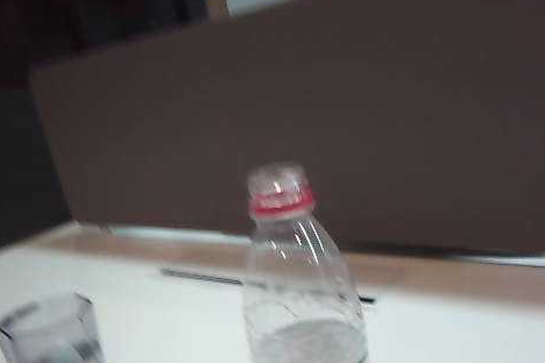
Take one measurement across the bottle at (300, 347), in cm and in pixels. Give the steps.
True size ≈ 5.8 cm
Opposite edges: (252, 356), (365, 337)
Size in the image = sqrt((365 - 252)^2 + (356 - 337)^2) = 115 px
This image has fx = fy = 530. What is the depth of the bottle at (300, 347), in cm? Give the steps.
Depth = focal length * true size / size in the image = 530 * 5.8 / 115 = 26.7 cm
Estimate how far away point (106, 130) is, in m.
0.982
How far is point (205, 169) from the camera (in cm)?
86.1
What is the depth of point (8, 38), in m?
2.833
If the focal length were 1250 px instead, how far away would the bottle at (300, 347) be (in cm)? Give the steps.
Depth = focal length * true size / size in the image = 1250 * 5.8 / 115 = 63.0 cm
